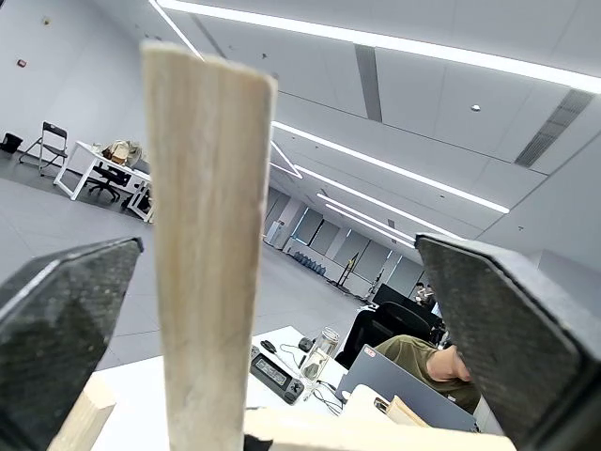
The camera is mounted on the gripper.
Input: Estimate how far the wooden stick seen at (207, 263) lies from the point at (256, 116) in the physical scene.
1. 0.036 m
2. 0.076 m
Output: 1. 0.036 m
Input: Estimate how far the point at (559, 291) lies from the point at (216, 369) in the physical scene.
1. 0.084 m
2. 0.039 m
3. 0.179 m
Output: 1. 0.084 m
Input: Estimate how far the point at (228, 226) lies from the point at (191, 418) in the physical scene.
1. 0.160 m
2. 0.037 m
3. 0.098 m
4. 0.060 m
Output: 4. 0.060 m
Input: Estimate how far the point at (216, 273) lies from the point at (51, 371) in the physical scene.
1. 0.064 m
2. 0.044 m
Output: 2. 0.044 m
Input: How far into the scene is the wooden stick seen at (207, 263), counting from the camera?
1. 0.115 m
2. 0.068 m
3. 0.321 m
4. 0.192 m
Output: 2. 0.068 m
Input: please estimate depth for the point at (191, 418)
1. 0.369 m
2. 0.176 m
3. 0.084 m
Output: 3. 0.084 m
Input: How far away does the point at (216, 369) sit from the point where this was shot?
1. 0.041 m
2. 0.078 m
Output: 2. 0.078 m
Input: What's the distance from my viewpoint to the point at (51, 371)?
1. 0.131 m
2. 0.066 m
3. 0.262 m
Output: 2. 0.066 m
